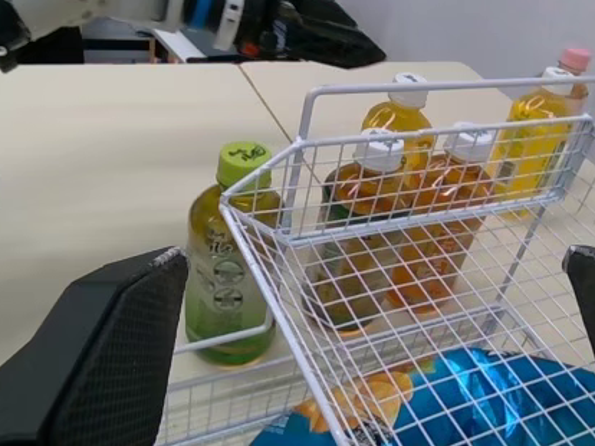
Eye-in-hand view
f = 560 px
Query: Tell me the distance between the spot at pixel (472, 443) and the spot at pixel (59, 324). [cm] Answer in JSON.
Result: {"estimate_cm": 21.7}
Query: Range to the spot at pixel (59, 324) (cm)? Answer in JSON.
Result: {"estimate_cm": 7.0}
Query: Say how far the spot at pixel (592, 314) is from the spot at pixel (407, 169). [cm] Answer in JSON.
Result: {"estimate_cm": 27.0}
Query: How far away from the viewer does the spot at pixel (430, 430) sit (cm)? Answer in JSON.
Result: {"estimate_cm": 23.9}
Query: Please determine whether the spot at pixel (407, 169) is closer to the camera than the spot at pixel (592, 314). Answer in JSON.
Result: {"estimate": false}
Query: How long would a straight line from the spot at pixel (430, 430) to the spot at pixel (295, 176) be (cm)? Answer in JSON.
Result: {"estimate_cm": 12.3}
Query: From where this photo was taken, how far away is the spot at pixel (472, 443) (cm)? Answer in JSON.
Result: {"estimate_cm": 24.1}
